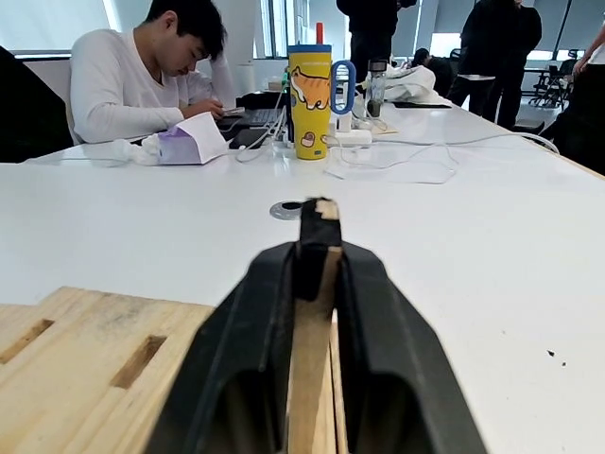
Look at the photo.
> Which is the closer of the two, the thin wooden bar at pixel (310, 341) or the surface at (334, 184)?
the thin wooden bar at pixel (310, 341)
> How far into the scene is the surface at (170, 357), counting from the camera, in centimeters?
15.4 centimeters
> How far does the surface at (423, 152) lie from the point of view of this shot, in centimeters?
52.2 centimeters
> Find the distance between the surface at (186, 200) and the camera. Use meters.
0.372 meters
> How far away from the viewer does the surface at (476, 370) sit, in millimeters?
169 millimeters
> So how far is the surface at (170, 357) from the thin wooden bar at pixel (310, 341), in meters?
0.099 meters
